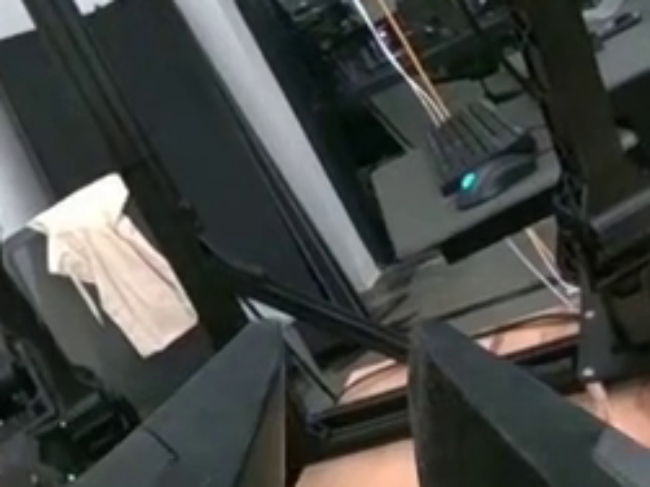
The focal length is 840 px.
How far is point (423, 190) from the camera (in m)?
1.385
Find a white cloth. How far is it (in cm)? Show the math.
Location: (102, 252)
Edge pixels: (70, 198), (157, 352)
Apparent span = sqrt((157 - 70)^2 + (352 - 198)^2) = 177 px
Physical span ≈ 43.4 cm
Distance from the camera = focal length * physical span / apparent span = 840 * 43.4 / 177 = 206.0 cm
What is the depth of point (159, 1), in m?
3.567
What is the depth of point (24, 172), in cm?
342.1
